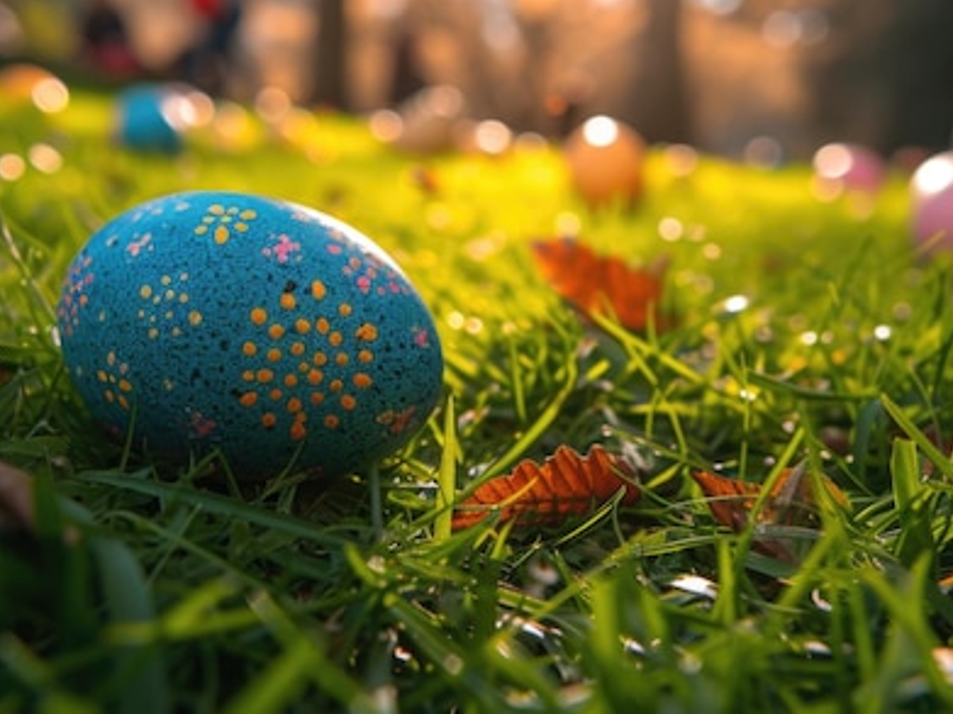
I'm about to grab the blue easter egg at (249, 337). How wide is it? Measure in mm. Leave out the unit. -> 41
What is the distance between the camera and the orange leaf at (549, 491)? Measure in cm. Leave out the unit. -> 23
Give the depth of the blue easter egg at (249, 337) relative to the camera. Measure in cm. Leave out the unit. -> 22
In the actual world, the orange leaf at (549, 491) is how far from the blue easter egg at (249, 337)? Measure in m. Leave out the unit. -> 0.05
